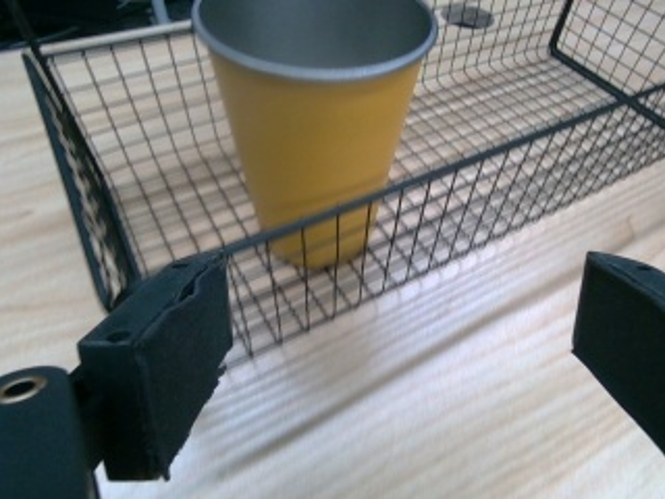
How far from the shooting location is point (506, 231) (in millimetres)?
246

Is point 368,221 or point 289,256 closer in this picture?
point 368,221

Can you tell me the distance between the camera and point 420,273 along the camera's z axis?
23.0 cm

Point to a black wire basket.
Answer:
(100,223)

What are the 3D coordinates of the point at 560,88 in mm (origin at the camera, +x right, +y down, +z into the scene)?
(177, -125, 339)

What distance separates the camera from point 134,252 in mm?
233

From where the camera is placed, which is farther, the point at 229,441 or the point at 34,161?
the point at 34,161

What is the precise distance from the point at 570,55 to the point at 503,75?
79mm

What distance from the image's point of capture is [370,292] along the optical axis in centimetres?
22.2

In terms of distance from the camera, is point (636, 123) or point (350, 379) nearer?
point (350, 379)

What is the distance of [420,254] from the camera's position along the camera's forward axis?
0.237 meters

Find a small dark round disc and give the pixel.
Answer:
[468,17]

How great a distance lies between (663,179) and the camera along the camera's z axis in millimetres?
278

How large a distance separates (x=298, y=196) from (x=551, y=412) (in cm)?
14.0

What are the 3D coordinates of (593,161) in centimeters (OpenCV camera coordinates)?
(17.2, -5.8, 28.8)

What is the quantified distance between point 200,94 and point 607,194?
278mm

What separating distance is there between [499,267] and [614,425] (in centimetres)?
8.8

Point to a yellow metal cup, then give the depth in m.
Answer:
(318, 115), 0.145 m

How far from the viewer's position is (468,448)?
0.178m

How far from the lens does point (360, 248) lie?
0.231m
